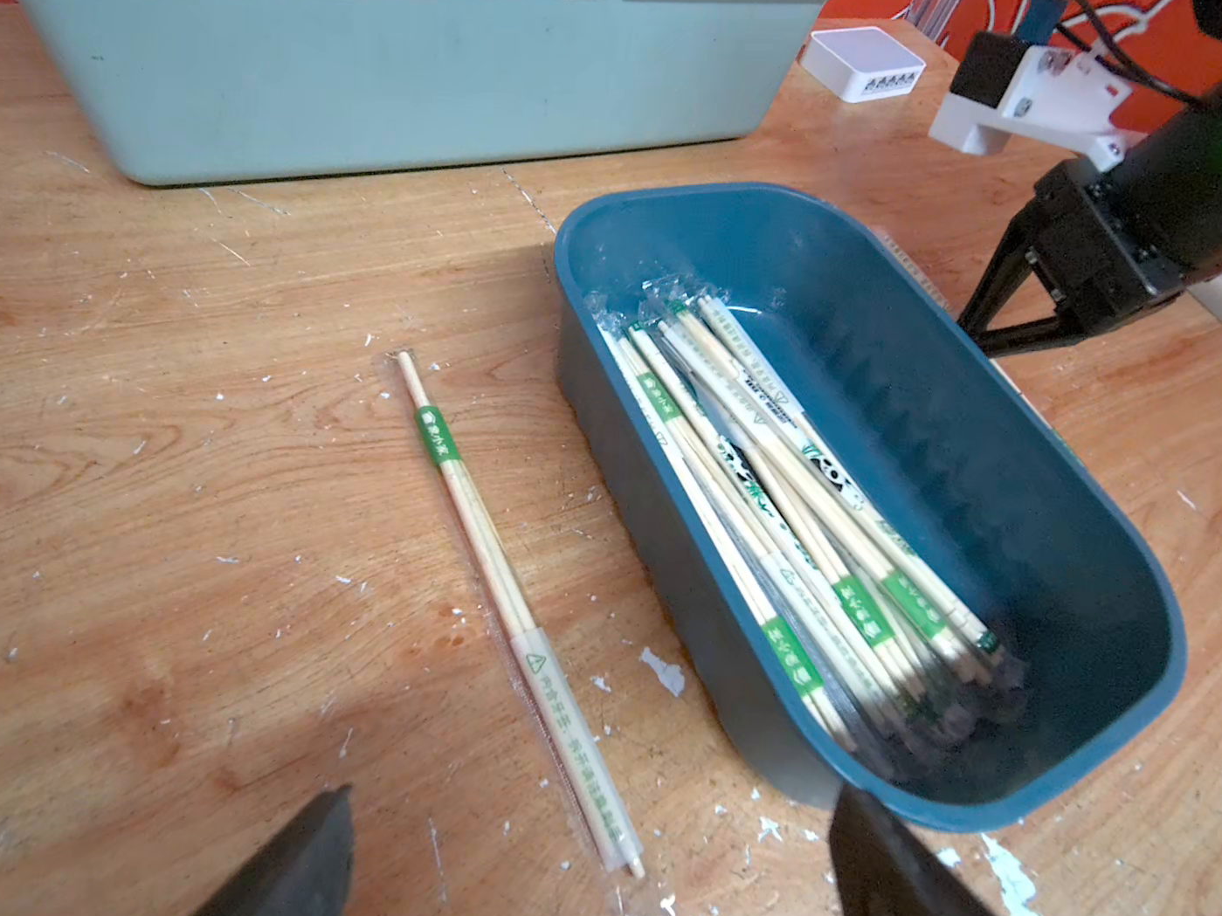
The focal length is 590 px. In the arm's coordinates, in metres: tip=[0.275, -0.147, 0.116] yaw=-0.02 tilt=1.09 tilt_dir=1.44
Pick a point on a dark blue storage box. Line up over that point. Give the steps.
Dark blue storage box: pixel (963, 451)
Where the gripper would land: (520, 867)
Offset right in the image ≈ 0.182 m
Offset up in the image ≈ 0.146 m
Image right, in the arm's axes = (cos(yaw), sin(yaw)) = (cos(-0.02), sin(-0.02)) = (1.000, -0.020)
Image up, in the arm's axes = (-sin(yaw), cos(yaw)) = (0.020, 1.000)
Move = offset right × image right + offset up × image up = 0.182 × (1.000, -0.020) + 0.146 × (0.020, 1.000) = (0.185, 0.142) m
New position = tip + move = (0.275, -0.147) + (0.185, 0.142) = (0.460, -0.005) m
Distance to move = √(0.185² + 0.142²) = 0.233 m
Lined up before moving (within 0.02 m)? 0.233 ≥ 0.02, so no
